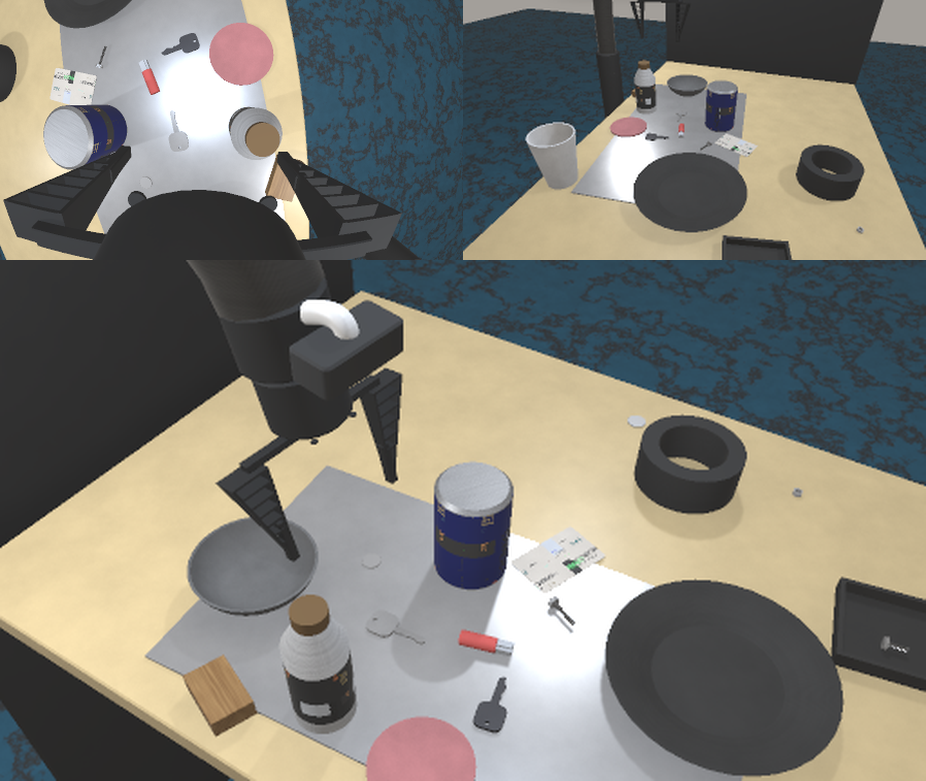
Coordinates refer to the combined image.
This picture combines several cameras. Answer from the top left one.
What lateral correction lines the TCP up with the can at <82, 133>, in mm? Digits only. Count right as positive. -133
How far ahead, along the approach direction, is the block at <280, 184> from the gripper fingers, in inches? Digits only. 6
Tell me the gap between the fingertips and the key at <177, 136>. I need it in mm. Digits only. 201
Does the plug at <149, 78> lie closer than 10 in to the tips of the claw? yes
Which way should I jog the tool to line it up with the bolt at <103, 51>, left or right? left
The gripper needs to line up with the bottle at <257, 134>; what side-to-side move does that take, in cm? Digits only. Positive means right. 4
